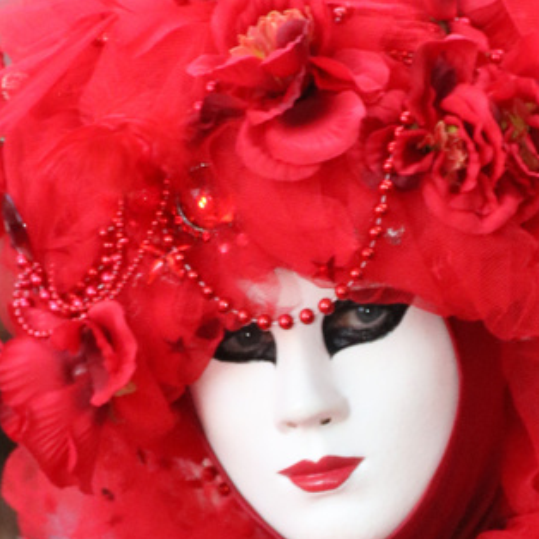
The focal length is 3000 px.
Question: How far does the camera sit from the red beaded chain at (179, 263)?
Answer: 170 cm

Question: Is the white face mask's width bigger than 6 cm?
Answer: yep

